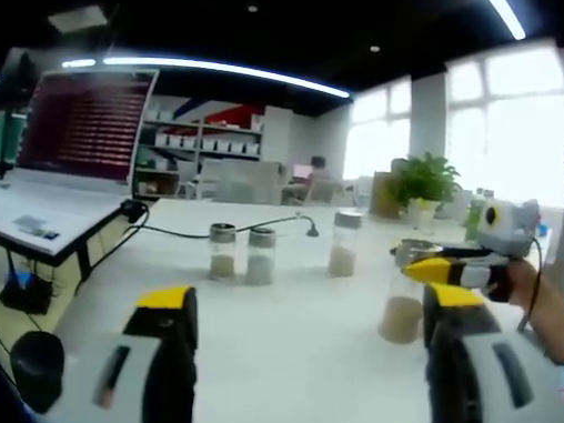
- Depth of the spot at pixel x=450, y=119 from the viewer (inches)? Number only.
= 85.0
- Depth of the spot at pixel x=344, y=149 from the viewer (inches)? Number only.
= 176.1
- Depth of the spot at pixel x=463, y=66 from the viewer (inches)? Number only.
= 70.6
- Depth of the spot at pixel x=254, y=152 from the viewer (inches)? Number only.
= 204.5
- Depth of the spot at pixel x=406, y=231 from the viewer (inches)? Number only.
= 34.0
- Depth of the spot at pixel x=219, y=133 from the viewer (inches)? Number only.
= 195.3
